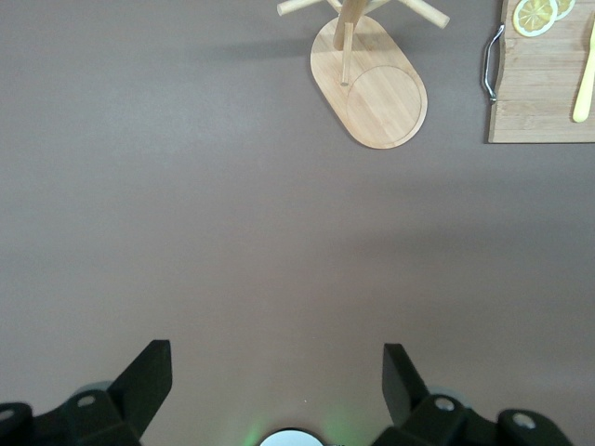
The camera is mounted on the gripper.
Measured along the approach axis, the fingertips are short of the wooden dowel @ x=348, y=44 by 282 millimeters.
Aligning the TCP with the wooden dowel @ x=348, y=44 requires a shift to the right.
